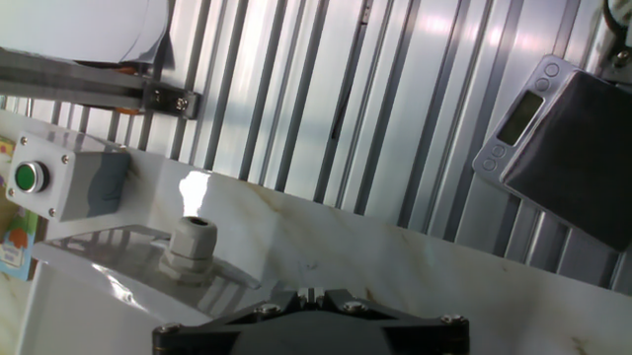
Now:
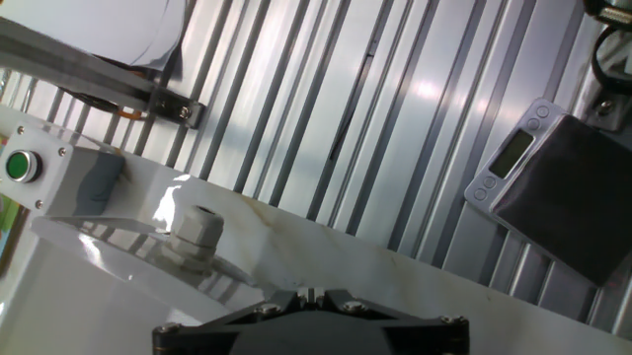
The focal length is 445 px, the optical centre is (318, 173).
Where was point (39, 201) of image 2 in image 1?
[51, 209]
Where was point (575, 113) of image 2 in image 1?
[588, 67]
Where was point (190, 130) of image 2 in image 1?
[188, 121]
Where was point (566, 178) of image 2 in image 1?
[580, 141]
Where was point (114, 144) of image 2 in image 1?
[118, 140]
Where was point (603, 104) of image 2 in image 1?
[620, 54]
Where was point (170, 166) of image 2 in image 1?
[174, 158]
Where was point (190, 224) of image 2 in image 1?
[181, 239]
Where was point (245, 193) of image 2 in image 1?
[251, 179]
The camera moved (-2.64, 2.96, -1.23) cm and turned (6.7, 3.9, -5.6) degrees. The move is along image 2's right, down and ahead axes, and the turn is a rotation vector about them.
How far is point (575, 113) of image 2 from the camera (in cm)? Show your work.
Same point in image 1: (588, 67)
Lens distortion: small
Without the rotation = (588, 67) rotated by (-6.7, -3.9, 5.6) degrees = (550, 147)
Parallax in y = 147 - 113 = 34 px
Pixels from centre = 147 - 173 = -26 px
Depth = (focal length * move down - pixels from centre * move ahead) / parallax = (445 * 2.96 - (-26) * (-1.23)) / 34 = (1317.2 - 31.98) / 34 = 1285.22 / 34 = 37.8 cm
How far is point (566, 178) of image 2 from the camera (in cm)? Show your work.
Same point in image 1: (580, 141)
Lens distortion: small
Without the rotation = (580, 141) rotated by (-6.7, -3.9, 5.6) degrees = (540, 217)
Parallax in y = 217 - 178 = 39 px
Pixels from centre = 217 - 173 = 44 px
Depth = (focal length * move down - pixels from centre * move ahead) / parallax = (445 * 2.96 - 44 * (-1.23)) / 39 = (1317.2 - (-54.12)) / 39 = 1371.32 / 39 = 35.2 cm
